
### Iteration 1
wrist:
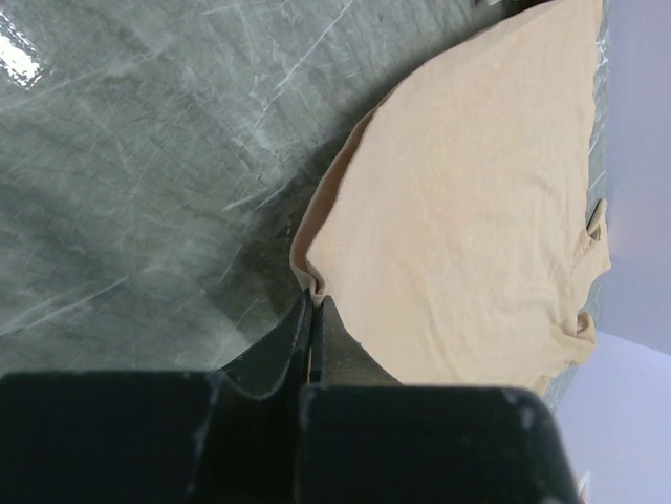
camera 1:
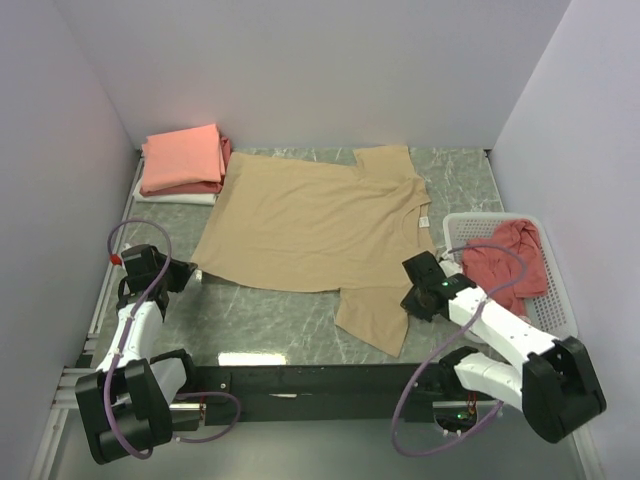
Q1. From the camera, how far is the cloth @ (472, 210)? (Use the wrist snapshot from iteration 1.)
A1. approx. 33.7 centimetres

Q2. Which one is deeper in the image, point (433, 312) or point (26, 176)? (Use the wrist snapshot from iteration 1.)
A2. point (433, 312)


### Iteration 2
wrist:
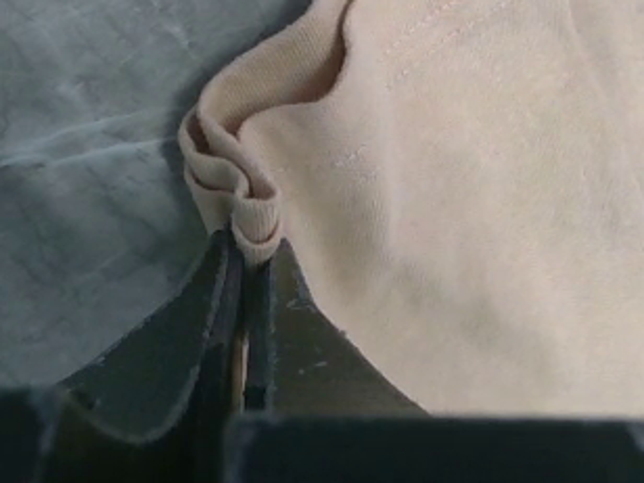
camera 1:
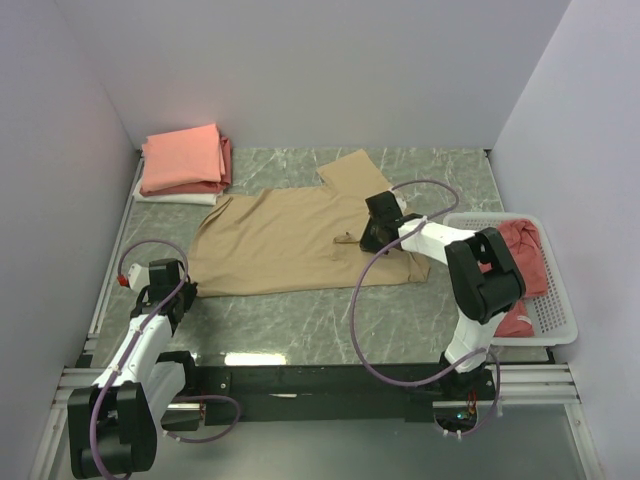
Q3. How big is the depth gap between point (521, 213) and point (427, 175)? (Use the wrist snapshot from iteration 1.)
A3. approx. 13.1 centimetres


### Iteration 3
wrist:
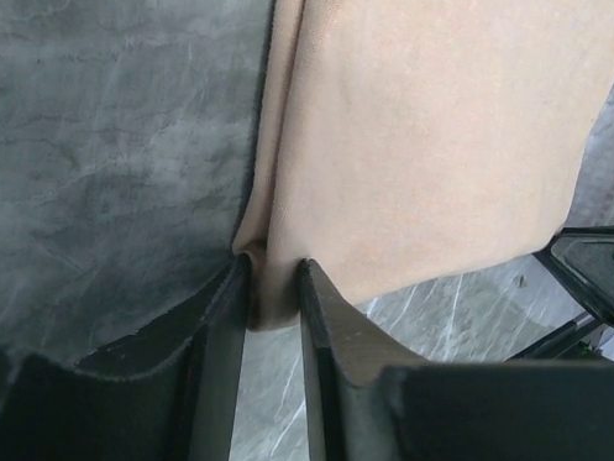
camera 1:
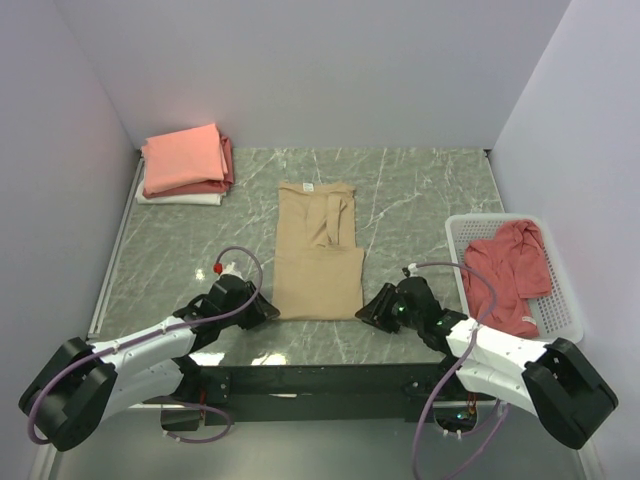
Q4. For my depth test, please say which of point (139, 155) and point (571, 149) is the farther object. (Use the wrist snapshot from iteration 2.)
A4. point (571, 149)

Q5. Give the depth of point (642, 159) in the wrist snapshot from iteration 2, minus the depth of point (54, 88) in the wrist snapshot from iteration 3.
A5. 11.6 centimetres

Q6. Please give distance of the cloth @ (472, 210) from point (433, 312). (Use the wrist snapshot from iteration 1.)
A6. approx. 9.0 centimetres

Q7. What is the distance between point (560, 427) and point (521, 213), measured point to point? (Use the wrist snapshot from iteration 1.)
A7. approx. 67.9 centimetres

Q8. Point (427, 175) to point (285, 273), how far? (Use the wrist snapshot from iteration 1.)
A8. approx. 12.6 centimetres

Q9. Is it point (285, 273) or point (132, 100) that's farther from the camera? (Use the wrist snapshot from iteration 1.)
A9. point (285, 273)

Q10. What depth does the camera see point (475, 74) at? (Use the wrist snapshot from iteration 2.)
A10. approx. 17.5 centimetres

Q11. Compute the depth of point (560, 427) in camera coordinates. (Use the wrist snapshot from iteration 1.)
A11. approx. 86.7 centimetres

